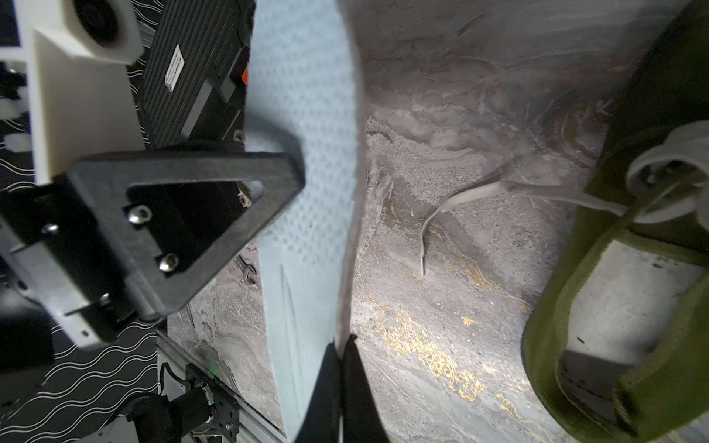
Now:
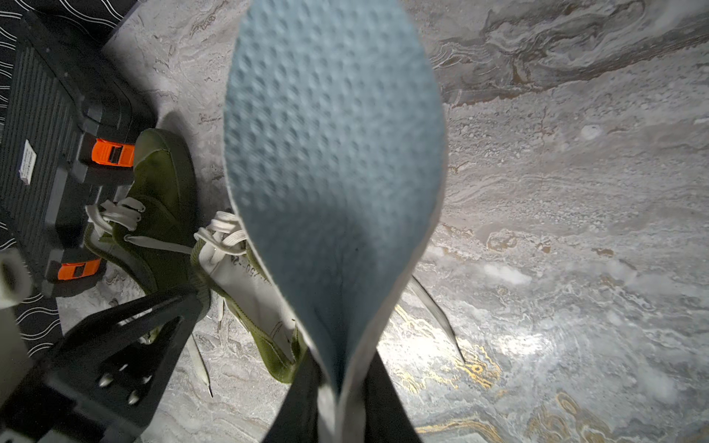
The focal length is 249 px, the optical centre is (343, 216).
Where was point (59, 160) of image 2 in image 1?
[208, 72]
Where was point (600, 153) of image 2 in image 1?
out of view
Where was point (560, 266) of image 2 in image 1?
out of view
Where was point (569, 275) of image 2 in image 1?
out of view
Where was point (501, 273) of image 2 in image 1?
out of view
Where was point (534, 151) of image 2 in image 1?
out of view
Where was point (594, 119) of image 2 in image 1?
out of view
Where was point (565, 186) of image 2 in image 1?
out of view
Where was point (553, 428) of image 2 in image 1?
out of view
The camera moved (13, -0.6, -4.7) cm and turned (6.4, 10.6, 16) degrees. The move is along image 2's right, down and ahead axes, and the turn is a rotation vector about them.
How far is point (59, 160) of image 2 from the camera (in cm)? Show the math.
In image 1: (208, 72)
Lens distortion: small, but non-square pixels can throw off triangulation
Depth by eye: about 36.8 cm
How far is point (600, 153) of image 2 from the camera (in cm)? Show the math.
In image 1: out of view, so can't triangulate
Depth by eye: about 18.0 cm
